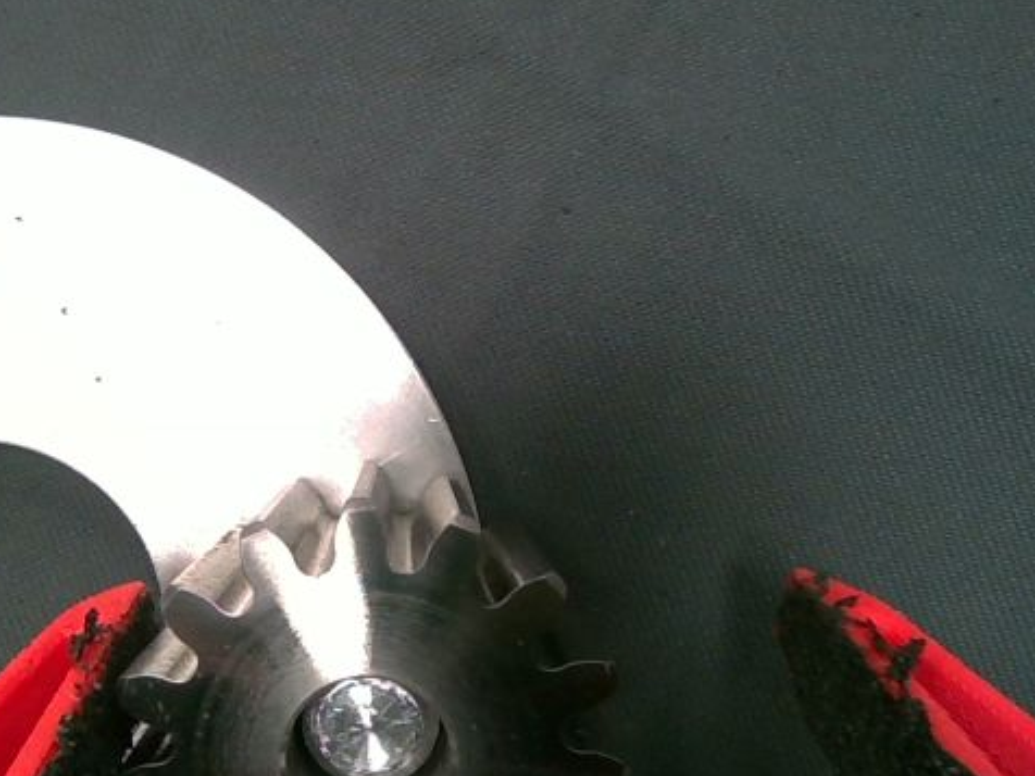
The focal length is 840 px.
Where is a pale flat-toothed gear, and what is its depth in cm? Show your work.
Position in the image: (325, 646)
Edges: (120, 694), (607, 694)
Size in pixels = 607 − 120 = 487 px
Physical size ≈ 4.8 cm
Depth = focal length × physical size ÷ size in pixels = 840 × 4.8 ÷ 487 = 8.3 cm
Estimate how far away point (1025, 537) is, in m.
0.121
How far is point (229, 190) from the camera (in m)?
0.115
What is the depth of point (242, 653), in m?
0.080
